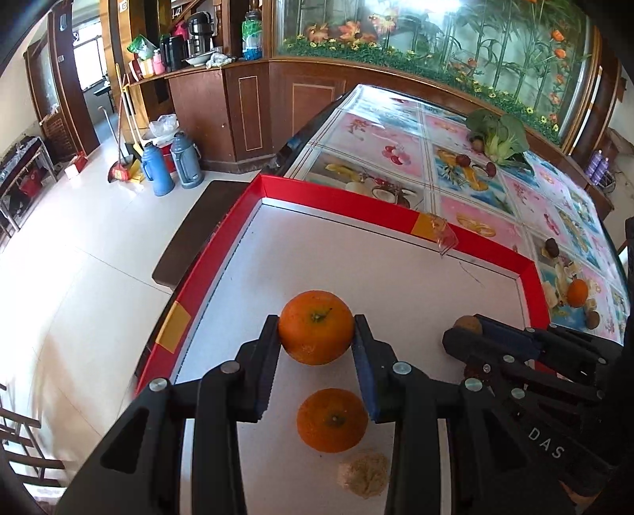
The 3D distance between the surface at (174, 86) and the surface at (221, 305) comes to 61.2 in.
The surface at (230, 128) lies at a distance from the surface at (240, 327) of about 55.5 in.
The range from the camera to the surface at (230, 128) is 47.3 in.
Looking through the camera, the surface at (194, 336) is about 5.1 in away.
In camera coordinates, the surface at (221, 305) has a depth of 5.6 in.
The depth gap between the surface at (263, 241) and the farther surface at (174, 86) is 31.9 in.
